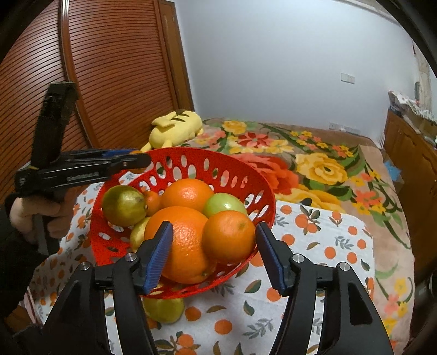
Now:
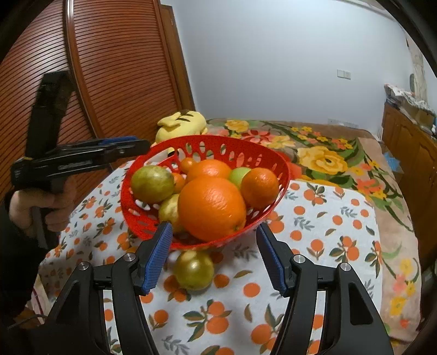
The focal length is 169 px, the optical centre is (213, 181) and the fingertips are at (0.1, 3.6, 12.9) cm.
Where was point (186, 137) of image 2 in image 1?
[166, 150]
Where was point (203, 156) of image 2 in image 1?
[185, 171]
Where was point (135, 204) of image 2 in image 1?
[107, 226]
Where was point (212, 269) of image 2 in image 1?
[181, 305]
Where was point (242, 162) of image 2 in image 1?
[226, 180]
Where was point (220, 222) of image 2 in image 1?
[182, 269]
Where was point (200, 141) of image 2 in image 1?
[182, 154]
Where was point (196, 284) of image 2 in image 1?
[165, 317]
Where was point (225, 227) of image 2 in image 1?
[189, 274]
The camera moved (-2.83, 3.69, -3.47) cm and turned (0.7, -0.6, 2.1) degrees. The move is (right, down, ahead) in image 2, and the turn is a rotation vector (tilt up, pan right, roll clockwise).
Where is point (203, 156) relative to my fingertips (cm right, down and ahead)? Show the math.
In image 1: (185, 171)
Lens distortion: small
Corrected for the turn = (185, 171) rotated by (-0.7, 0.6, -2.1) degrees = (187, 174)
Parallax in y = 174 − 156 = 18 px
Pixels from centre = 174 − 181 = -7 px
Depth = (focal length × move down − pixels from centre × move ahead) / parallax = (169 × 3.69 − (-7) × (-3.47)) / 18 = (623.61 − 24.29) / 18 = 599.32 / 18 = 33.3 cm
Right of the camera = (x − centre x) × depth / focal length = (203 − 213) × 33.3 / 169 = -2.0 cm
Down from the camera = (y − centre y) × depth / focal length = (156 − 181) × 33.3 / 169 = -4.9 cm
Offset = (right, down, depth) − fingertips = (-2.0, -4.9, 33.3) − (0.1, 3.6, 12.9) = (-2.1, -8.5, 20.4) cm
If I closed now, would that point be between the fingertips? no
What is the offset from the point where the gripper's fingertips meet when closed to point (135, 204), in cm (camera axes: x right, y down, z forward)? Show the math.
In image 1: (107, 226)
Lens distortion: too large to triangulate
Estimated depth ≈ 23.2 cm
Right of the camera ≈ -11.7 cm
Down from the camera ≈ 3.6 cm
Offset = (right, down, depth) − fingertips = (-11.7, 3.6, 23.2) − (0.1, 3.6, 12.9) = (-11.8, 0.0, 10.3) cm
If I closed now, would that point be between the fingertips? no
